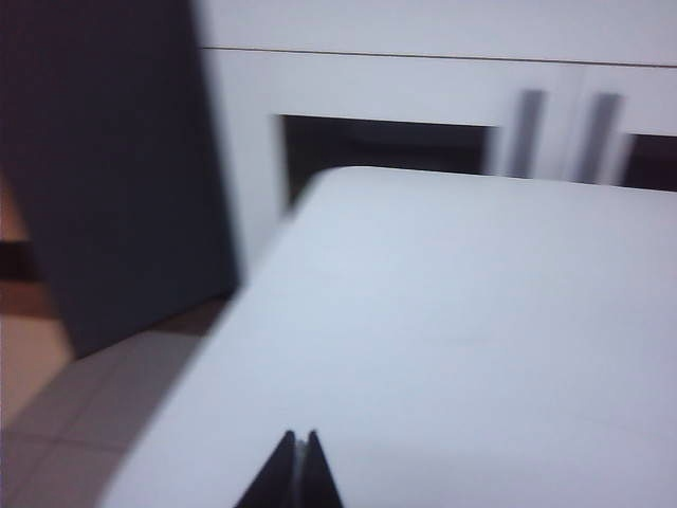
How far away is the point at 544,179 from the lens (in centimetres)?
57.1

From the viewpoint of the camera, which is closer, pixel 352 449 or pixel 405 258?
pixel 352 449

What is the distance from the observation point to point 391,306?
1.068 feet

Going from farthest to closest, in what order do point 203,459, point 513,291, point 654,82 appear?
point 654,82 > point 513,291 > point 203,459

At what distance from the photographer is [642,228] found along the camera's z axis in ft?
1.412

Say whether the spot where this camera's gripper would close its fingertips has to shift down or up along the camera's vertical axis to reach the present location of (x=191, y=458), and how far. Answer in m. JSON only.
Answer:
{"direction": "down", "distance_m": 0.056}

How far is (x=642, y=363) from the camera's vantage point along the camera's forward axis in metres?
0.281

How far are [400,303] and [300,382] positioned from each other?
97mm

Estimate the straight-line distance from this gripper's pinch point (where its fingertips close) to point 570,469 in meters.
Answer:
0.178

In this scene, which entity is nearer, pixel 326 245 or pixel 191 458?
pixel 191 458

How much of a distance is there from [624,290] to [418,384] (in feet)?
0.606

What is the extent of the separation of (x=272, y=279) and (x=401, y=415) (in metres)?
0.148

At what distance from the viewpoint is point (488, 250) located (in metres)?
0.393

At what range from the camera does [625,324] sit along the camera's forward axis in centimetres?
31.2

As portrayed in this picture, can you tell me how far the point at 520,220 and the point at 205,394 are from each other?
0.316m

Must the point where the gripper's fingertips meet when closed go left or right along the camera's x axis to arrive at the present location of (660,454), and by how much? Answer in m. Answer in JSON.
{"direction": "right", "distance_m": 0.157}

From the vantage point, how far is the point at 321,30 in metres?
0.530

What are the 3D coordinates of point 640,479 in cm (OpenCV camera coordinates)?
(13.2, 10.1, 21.6)

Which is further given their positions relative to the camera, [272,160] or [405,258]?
[272,160]

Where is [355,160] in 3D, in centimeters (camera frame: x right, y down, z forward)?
(1.1, -11.9, 60.2)

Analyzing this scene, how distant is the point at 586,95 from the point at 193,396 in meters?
0.493

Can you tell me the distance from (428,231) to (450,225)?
23mm

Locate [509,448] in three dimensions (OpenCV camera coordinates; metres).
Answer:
(0.077, 0.092, 0.230)

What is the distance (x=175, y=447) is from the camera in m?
0.228

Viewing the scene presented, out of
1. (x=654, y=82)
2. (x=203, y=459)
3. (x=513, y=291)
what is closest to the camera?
(x=203, y=459)

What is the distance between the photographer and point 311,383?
0.264 m

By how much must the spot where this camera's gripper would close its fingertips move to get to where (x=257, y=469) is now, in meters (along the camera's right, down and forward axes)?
(-0.031, 0.059, 0.123)
